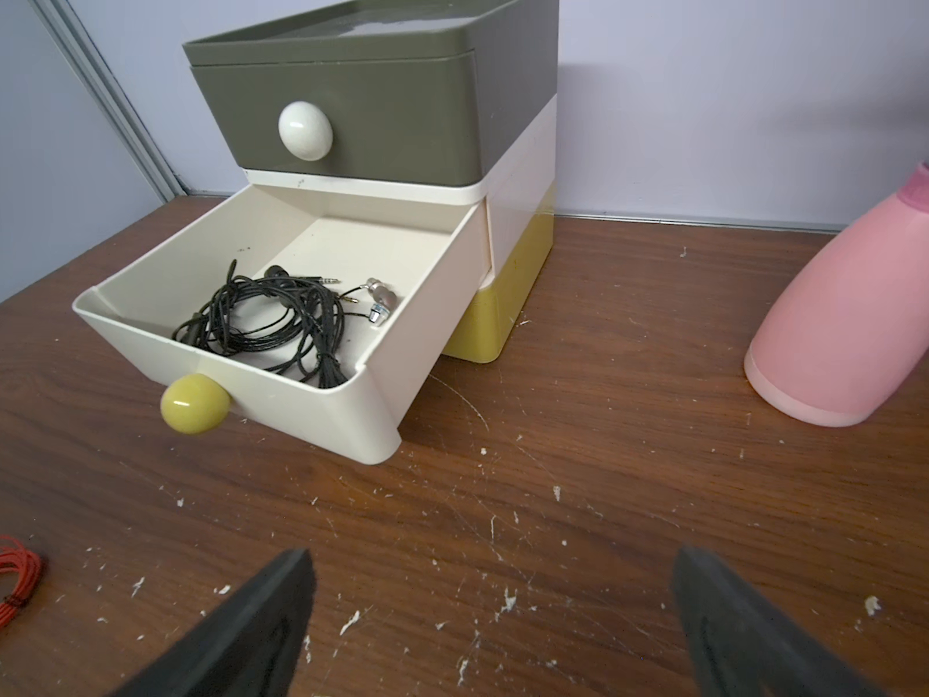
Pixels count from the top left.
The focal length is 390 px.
Input: Checking: how far is the white knob from my camera right now, in cm? No need to be exact. Format: JSON
Output: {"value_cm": 23}
Input: From fingertips to the drawer located at x=349, y=238, what's the distance, in cm? No need to be exact. Format: JSON
Output: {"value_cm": 30}
Input: What move in the plane perpendicular to the gripper's axis makes the tool tip face the white knob head-on, in cm? No need to be exact. Format: JSON Positive means left and down.
Output: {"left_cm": 10, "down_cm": -10}
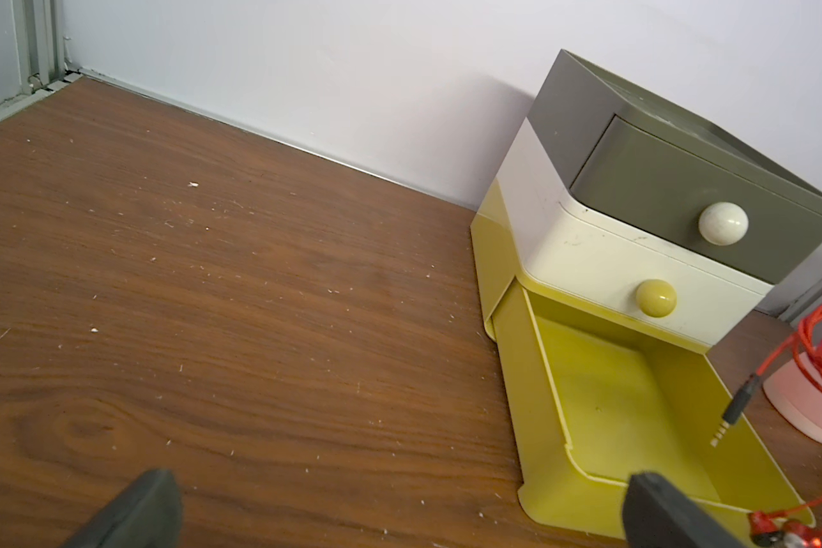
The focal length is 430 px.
Input: Checking: how far is the white knob from my camera right now, in cm? No need to be exact. Format: JSON
Output: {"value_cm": 30}
